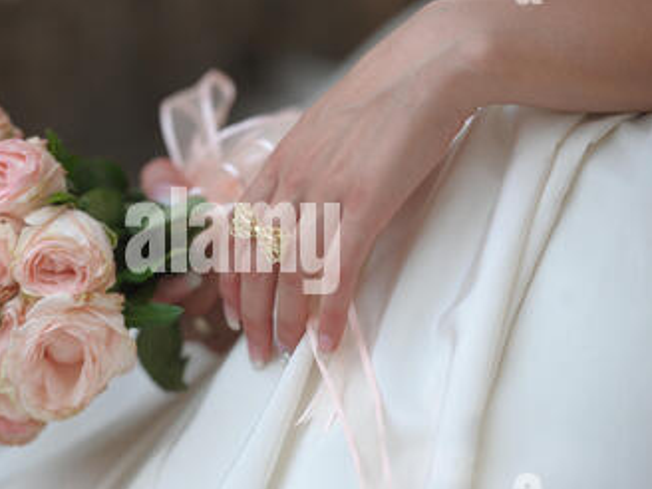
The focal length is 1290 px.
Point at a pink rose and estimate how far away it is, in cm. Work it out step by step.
Location: (68, 354)
Edge pixels: (18, 398), (122, 303)
Span in the image = √((122 - 18)² + (398 - 303)²) = 141 px
Physical span ≈ 6.6 cm
Depth = focal length · physical span / span in the image = 1290 · 6.6 / 141 = 60.4 cm
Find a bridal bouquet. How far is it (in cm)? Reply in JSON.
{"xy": [4, 277], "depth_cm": 60.5}
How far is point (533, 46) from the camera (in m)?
0.563
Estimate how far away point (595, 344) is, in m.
0.546
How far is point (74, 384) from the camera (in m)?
0.619
